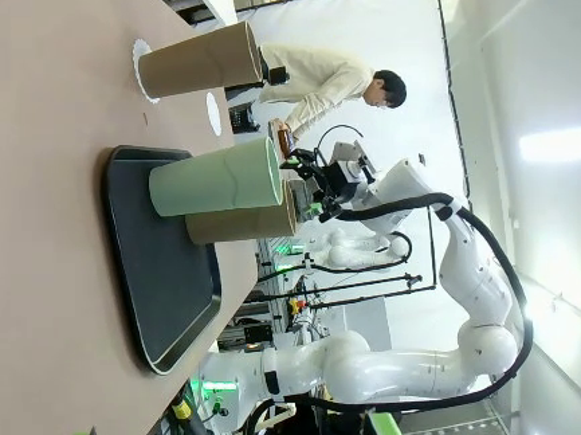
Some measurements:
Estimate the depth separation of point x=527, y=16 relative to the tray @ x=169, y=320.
Around 271 centimetres.
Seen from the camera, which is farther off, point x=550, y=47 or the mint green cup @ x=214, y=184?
Point x=550, y=47.
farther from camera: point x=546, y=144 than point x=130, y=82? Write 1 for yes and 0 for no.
1
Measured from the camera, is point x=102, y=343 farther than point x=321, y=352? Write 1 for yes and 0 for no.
0
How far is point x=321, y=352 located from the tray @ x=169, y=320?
Around 53 centimetres.
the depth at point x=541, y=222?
Around 359 centimetres.
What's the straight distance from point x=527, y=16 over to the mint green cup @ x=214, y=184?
Around 371 centimetres.
